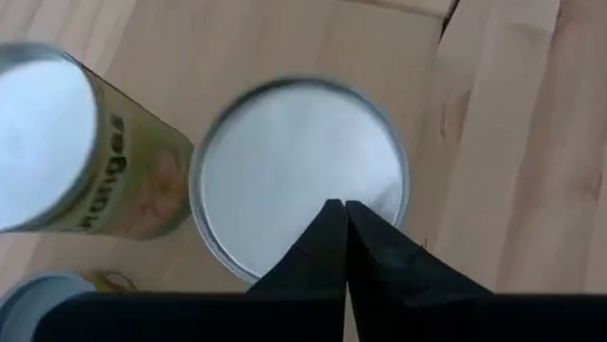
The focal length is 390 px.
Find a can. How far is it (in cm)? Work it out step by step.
Position in the image: (59, 159)
Opposite edges: (58, 231), (64, 51)
Size in pixels = sqrt((64 - 58)^2 + (231 - 51)^2) = 180 px
Actual size: about 6.5 cm
Depth = focal length * actual size / size in pixels = 390 * 6.5 / 180 = 14.1 cm
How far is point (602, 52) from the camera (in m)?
0.28
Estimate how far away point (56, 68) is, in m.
0.14
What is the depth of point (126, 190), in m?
0.15
